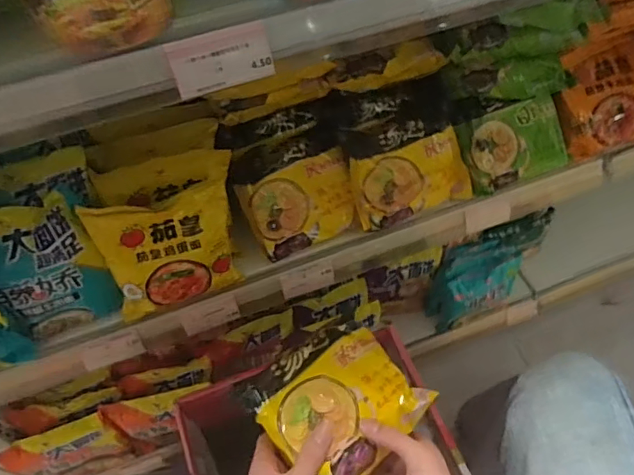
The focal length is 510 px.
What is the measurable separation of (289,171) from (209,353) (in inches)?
14.05

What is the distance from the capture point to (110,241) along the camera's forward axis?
0.527 m

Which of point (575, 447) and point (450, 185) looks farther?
point (450, 185)

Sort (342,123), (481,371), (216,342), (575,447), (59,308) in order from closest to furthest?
(575,447) < (59,308) < (342,123) < (216,342) < (481,371)

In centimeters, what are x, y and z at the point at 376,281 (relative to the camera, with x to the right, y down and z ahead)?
(10.4, 7.7, 89.2)

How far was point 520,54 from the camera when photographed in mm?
626

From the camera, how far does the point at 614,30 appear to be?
2.267ft

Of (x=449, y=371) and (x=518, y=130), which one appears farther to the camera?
(x=449, y=371)

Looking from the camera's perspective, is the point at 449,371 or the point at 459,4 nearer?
the point at 459,4

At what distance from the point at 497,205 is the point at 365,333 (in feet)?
1.745

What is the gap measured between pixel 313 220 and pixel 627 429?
388mm

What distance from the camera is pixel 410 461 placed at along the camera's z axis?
0.444 meters

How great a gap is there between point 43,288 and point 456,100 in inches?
20.99

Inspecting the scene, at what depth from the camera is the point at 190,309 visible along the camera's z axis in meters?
0.629

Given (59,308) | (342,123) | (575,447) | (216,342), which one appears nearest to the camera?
(575,447)

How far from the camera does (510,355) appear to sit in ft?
3.853

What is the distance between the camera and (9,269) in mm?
519

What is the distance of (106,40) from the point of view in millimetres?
324

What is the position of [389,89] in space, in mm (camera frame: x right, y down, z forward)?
(93, -189, 654)

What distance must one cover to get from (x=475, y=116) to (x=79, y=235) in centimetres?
49.5

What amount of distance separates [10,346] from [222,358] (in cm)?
34.1

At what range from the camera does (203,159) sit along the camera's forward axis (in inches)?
21.94

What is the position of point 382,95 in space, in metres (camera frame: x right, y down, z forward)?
(0.084, -0.182, 0.652)
